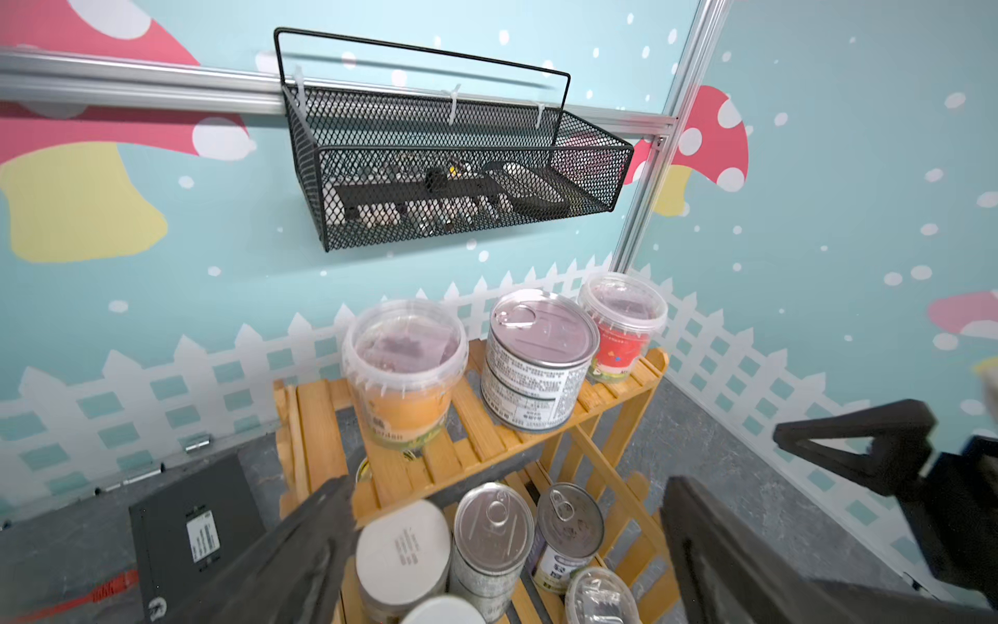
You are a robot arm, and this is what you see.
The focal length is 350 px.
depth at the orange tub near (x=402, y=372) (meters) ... 0.189
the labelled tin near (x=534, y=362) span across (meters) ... 0.066
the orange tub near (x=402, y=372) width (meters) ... 0.063
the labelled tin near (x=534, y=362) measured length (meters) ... 0.093
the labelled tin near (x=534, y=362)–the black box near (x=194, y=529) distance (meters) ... 0.439
